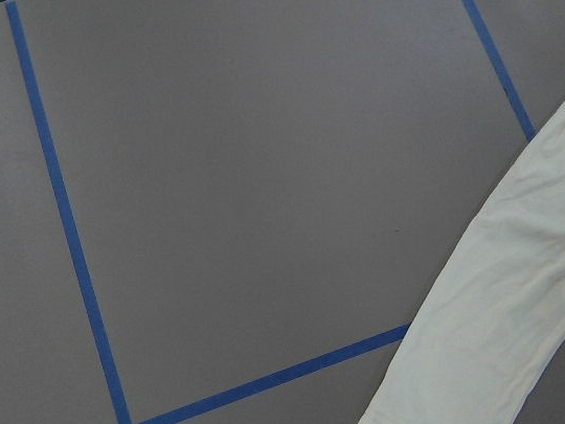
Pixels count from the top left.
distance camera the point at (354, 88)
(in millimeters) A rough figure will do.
Its depth is about 435 mm.
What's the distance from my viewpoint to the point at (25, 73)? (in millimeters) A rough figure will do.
It's roughly 445 mm from the lens.
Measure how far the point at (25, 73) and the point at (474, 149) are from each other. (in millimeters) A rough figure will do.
approx 401 mm
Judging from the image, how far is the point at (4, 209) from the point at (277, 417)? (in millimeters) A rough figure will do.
Roughly 284 mm.
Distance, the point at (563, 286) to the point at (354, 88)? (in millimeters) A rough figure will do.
Somewhere around 244 mm.
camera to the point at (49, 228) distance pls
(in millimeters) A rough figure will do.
Roughly 414 mm from the viewpoint.
